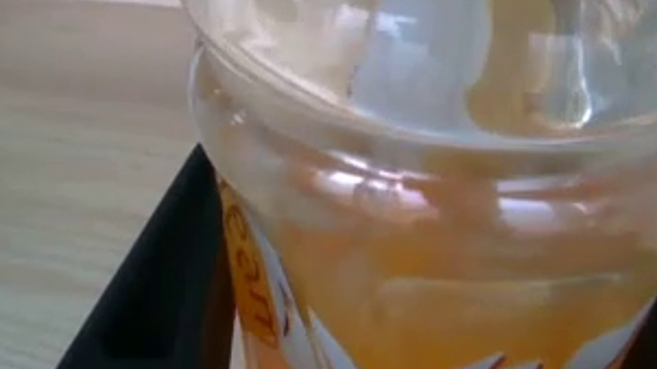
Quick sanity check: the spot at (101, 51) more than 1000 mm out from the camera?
nope

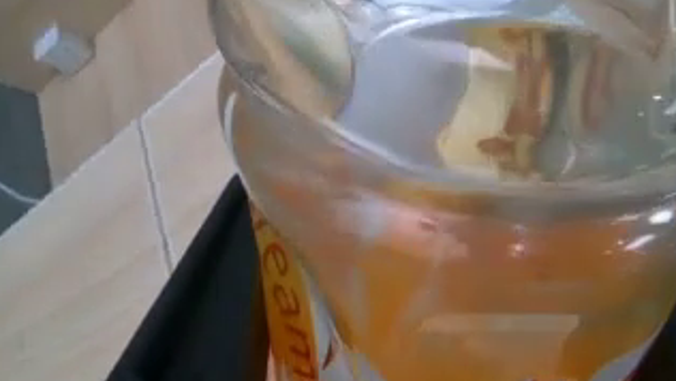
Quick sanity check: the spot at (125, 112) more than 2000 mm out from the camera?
nope

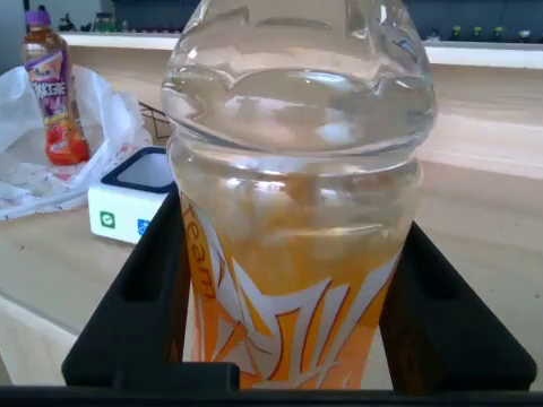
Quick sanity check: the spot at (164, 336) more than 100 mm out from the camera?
nope

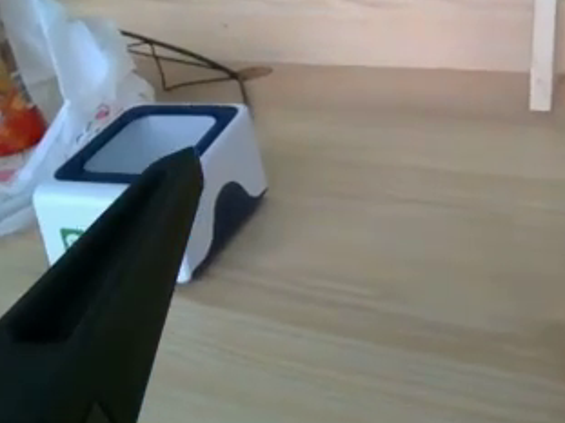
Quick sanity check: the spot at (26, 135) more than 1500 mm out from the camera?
nope

